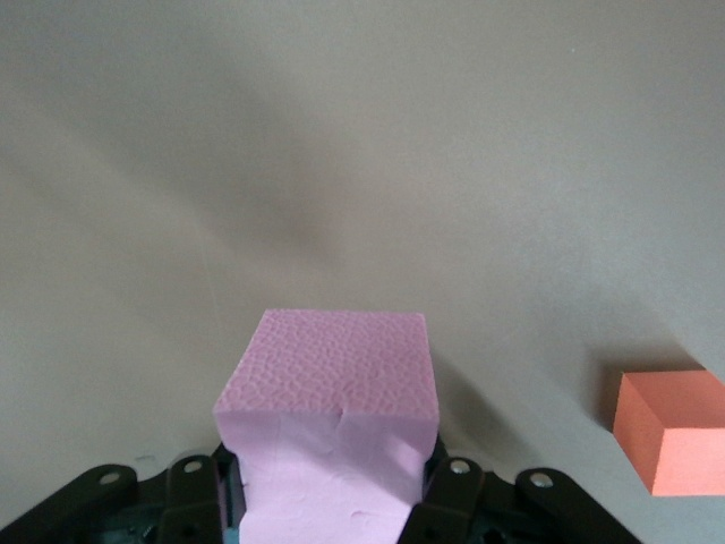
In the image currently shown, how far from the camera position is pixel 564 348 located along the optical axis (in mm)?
326

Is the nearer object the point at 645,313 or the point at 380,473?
the point at 380,473

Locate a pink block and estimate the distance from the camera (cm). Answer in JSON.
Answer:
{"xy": [330, 409], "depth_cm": 11.6}

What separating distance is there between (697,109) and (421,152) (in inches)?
6.45

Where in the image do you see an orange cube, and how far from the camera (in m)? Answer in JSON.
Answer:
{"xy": [674, 431], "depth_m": 0.278}

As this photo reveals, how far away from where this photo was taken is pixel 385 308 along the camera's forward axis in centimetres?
32.2

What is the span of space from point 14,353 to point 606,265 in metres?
0.463

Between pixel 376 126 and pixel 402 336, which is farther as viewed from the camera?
pixel 376 126

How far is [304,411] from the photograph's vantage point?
4.57 inches

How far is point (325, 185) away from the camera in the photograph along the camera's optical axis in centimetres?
28.9

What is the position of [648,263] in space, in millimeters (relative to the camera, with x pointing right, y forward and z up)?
(193, 297, 9)

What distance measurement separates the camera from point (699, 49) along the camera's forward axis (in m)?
0.247

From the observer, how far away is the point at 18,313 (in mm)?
342

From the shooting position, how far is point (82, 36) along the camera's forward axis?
0.863ft

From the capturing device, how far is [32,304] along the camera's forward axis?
33.8 cm

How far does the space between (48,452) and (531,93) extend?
495 mm

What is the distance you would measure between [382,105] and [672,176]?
0.188m

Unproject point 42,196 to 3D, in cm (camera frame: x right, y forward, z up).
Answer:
(-22.6, 30.3, 5.6)

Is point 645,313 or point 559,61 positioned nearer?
point 559,61
